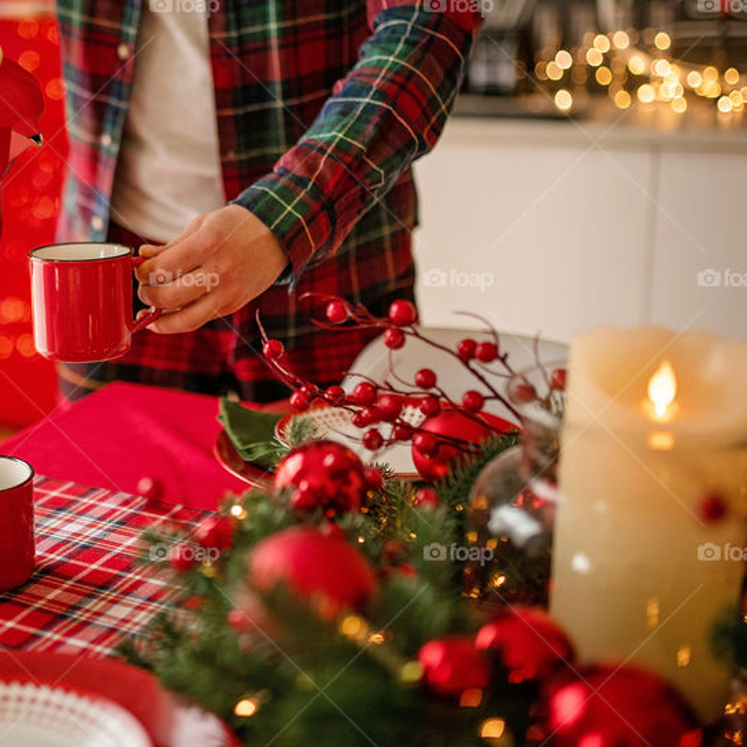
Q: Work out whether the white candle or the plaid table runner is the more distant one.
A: The plaid table runner
